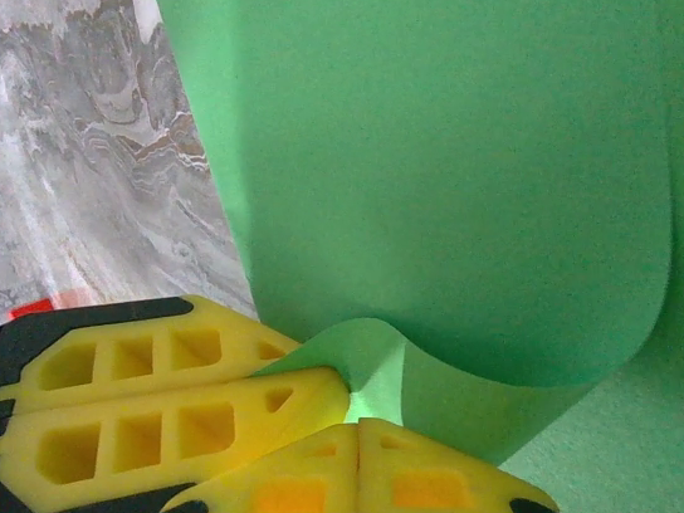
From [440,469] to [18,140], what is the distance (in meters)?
0.330

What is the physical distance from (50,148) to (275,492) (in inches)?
9.39

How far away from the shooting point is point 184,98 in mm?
125

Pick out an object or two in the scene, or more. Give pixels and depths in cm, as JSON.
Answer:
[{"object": "sheet", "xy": [452, 147], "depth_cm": 7.0}]

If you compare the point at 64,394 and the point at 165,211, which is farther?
the point at 165,211

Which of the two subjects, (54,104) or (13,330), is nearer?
(13,330)

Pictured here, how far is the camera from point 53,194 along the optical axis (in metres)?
0.279

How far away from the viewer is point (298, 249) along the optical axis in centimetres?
10.9

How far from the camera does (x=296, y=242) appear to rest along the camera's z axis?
4.31 inches

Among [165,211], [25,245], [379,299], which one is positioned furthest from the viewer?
[25,245]

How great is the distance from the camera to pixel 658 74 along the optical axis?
0.158 ft

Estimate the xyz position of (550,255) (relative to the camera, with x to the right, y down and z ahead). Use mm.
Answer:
(27, 0, 64)

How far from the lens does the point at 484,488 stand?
0.065 metres

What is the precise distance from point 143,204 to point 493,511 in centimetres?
15.1

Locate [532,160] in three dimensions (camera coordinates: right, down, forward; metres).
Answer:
(0.024, -0.012, 0.061)

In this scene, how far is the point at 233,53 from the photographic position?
104mm

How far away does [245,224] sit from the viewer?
0.123m

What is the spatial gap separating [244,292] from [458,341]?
0.071 metres
